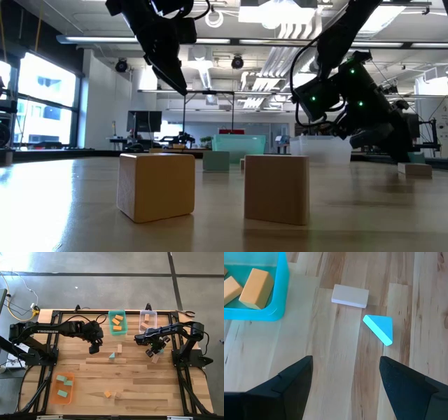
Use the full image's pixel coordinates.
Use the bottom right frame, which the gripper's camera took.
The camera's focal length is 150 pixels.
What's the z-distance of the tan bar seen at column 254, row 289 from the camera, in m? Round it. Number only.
0.24
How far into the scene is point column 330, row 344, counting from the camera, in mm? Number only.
253
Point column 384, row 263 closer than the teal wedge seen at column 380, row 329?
No
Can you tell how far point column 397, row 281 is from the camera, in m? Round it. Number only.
0.28
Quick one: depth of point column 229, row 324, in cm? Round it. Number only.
26
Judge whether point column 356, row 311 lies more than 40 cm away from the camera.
No
